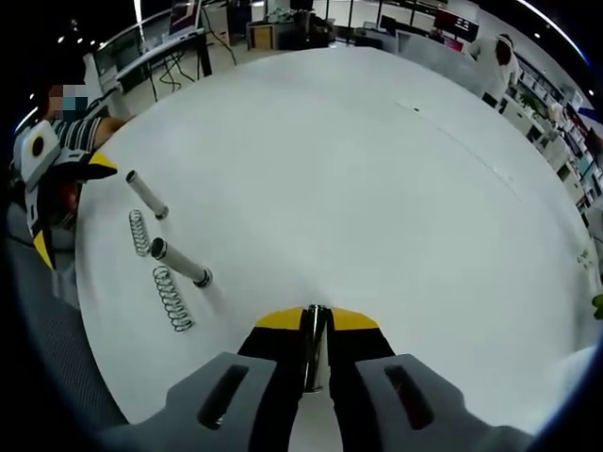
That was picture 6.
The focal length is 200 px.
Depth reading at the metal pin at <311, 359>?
0.097 m
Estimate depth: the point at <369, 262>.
0.141 m
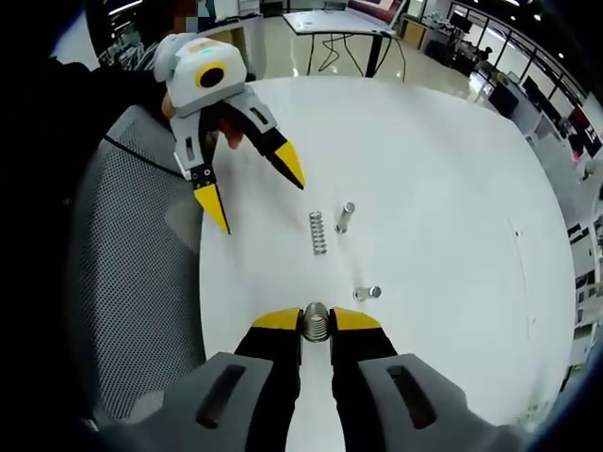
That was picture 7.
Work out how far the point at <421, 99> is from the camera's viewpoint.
0.395 m
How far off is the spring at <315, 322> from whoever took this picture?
0.107 m
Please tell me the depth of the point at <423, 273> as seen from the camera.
0.226 m
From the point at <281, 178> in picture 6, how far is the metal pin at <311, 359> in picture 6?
0.151 m
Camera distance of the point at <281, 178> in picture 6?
0.182 m
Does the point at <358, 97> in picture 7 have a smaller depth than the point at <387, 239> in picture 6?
nope
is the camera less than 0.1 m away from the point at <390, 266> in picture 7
nope
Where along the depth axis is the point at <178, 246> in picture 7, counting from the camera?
0.236 m
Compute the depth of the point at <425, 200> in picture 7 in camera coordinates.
0.271 m
